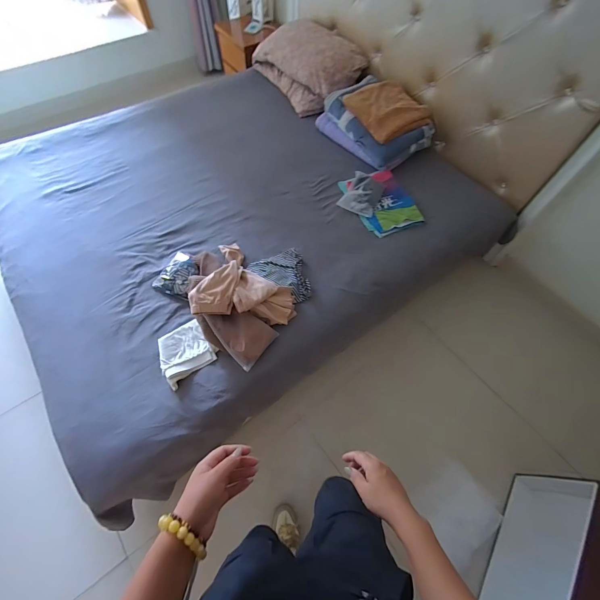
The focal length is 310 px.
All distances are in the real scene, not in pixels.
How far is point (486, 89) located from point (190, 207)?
4.627 feet

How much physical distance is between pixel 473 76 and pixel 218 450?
175.1 centimetres

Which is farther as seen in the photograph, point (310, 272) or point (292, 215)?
point (292, 215)

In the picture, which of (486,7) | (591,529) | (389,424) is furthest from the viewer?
(389,424)

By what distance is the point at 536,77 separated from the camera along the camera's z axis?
1221 millimetres

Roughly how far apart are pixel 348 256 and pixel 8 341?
5.678ft

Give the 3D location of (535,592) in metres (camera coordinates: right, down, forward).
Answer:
(0.829, 1.031, 1.100)

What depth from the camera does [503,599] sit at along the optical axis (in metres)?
1.168

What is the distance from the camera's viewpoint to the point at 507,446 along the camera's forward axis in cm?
131.8

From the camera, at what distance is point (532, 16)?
44.36 inches

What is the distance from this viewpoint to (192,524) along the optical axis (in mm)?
387

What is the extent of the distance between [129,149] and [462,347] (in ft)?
6.399

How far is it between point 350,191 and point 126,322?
1.098 meters

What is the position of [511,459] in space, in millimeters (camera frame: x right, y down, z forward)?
(875, 657, 1290)

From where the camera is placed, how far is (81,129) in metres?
1.598

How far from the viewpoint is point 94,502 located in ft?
3.012

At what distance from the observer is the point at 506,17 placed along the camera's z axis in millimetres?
1186

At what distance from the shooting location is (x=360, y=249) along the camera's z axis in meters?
1.322

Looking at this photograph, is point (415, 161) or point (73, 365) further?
point (415, 161)

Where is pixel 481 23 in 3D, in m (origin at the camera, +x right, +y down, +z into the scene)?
(0.733, -1.116, 1.259)

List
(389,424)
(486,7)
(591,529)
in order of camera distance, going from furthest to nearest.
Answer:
(389,424)
(486,7)
(591,529)

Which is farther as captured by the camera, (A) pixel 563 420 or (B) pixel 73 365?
(A) pixel 563 420

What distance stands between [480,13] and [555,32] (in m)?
0.305
